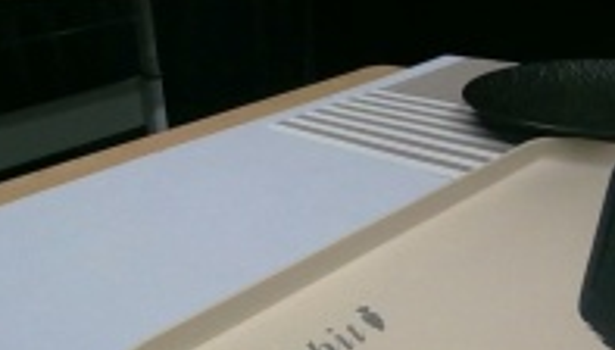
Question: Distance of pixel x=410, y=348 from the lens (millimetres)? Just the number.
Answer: 298

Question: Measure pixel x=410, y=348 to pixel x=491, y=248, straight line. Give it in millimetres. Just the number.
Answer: 104

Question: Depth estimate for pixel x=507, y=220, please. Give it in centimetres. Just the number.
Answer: 41.1

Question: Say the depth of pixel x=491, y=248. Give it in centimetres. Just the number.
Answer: 37.9

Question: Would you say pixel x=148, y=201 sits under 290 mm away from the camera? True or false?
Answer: false

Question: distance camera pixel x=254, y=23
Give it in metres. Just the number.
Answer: 2.229

